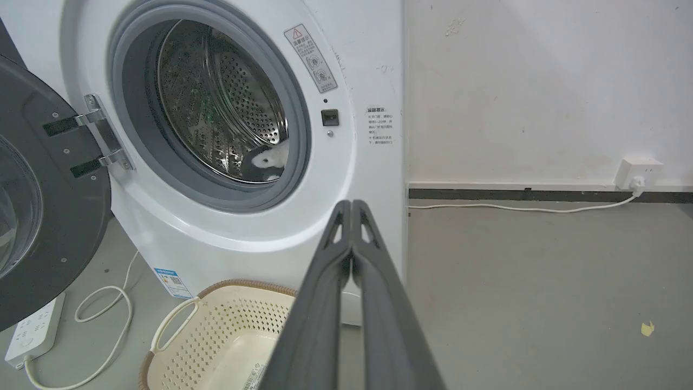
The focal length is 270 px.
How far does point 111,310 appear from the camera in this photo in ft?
2.356

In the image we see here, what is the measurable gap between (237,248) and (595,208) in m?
1.035

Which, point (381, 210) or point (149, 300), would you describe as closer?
point (381, 210)

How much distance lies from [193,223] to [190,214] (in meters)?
0.022

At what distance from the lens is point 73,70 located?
1.312 feet

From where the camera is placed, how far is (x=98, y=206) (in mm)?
455

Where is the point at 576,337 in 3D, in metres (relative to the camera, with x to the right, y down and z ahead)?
(0.472, 0.295, 0.514)

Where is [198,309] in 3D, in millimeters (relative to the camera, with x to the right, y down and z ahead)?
(-297, 238, 533)

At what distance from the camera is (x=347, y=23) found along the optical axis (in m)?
0.274

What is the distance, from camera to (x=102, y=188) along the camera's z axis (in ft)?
1.490

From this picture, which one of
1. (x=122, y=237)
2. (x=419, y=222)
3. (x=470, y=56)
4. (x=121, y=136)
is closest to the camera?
(x=121, y=136)

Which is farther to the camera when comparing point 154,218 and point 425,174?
point 425,174

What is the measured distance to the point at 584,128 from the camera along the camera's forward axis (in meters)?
0.735

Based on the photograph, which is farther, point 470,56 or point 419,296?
point 470,56

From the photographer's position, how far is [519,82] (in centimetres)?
72.0

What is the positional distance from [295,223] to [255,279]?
7.44 inches

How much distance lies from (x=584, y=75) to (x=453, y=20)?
1.247ft

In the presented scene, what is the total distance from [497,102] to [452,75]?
152 mm

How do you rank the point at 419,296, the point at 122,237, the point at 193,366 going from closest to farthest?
the point at 193,366 < the point at 419,296 < the point at 122,237

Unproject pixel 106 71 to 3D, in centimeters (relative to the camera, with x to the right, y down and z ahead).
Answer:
(-36.8, -18.8, 39.6)

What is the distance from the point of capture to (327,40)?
28.8 centimetres

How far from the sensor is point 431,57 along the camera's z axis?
2.450 ft

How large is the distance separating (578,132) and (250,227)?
0.922 meters
